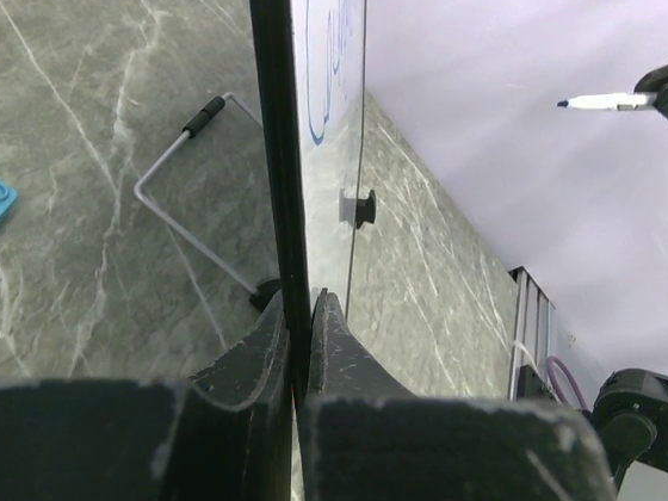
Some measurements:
Point (237, 292) to point (12, 131), how far?
A: 2.9 inches B: 13.7 inches C: 6.3 inches D: 1.3 inches
C

I want the one farther from the camera, point (659, 106) or point (416, 186).
A: point (659, 106) B: point (416, 186)
B

For point (483, 211) and point (12, 131), whose distance to the camera is larger?
A: point (12, 131) B: point (483, 211)
B

distance from point (175, 61) to point (359, 257)?
A: 18.8 inches B: 39.6 inches C: 83.4 inches D: 9.0 inches
D

